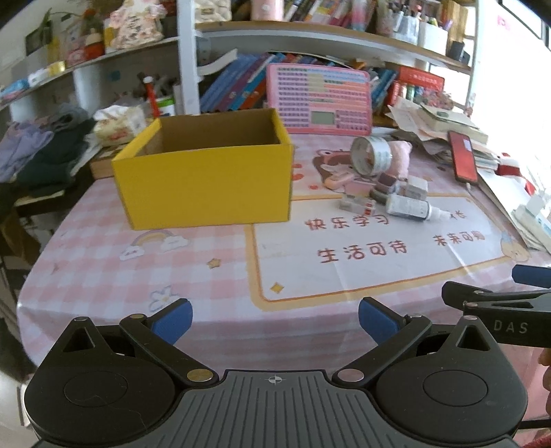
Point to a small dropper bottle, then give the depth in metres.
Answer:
(410,207), 0.373 metres

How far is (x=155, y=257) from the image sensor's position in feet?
1.021

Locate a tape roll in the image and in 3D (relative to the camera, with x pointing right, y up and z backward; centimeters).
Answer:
(370, 155), at (18.1, 15.8, -45.6)

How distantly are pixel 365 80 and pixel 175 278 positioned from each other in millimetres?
750

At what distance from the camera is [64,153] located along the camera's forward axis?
0.445 metres

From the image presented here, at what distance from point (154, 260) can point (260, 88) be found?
61.7cm

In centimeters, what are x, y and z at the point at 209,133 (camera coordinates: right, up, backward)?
(-13.3, 20.5, -46.5)

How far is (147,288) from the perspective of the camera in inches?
10.74

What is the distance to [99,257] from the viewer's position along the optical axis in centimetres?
30.6

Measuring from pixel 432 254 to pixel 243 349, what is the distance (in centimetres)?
28.8

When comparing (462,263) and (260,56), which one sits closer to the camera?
(462,263)

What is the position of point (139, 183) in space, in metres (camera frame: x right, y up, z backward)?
(-0.181, 0.071, -0.303)

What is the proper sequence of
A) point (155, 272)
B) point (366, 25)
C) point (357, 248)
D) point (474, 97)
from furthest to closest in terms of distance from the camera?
point (474, 97) > point (366, 25) > point (357, 248) > point (155, 272)

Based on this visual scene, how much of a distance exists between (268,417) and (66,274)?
14.84 inches

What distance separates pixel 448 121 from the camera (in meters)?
0.548

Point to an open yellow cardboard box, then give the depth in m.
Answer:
(207,184), 0.317 m

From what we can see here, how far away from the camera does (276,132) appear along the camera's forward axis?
414 mm

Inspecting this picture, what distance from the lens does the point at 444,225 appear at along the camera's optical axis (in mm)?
383

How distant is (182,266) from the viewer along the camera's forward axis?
0.990 feet

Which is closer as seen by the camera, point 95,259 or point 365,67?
point 95,259
